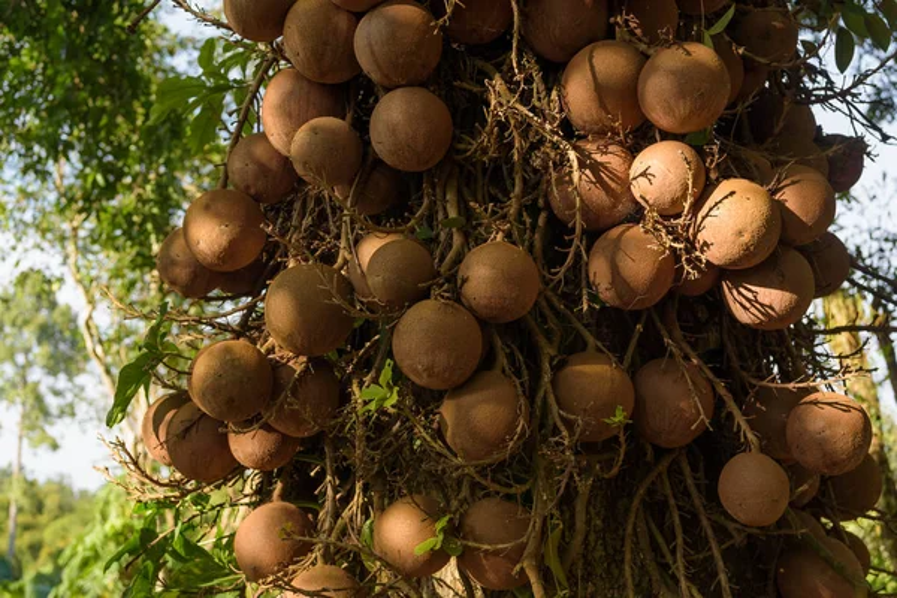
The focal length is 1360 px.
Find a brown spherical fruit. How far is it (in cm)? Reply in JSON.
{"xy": [770, 290], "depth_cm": 248.6}
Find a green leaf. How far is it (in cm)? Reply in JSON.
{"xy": [132, 384], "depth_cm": 264.7}
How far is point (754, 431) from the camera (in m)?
2.557
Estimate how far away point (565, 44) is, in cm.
258.7
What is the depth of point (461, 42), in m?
2.641
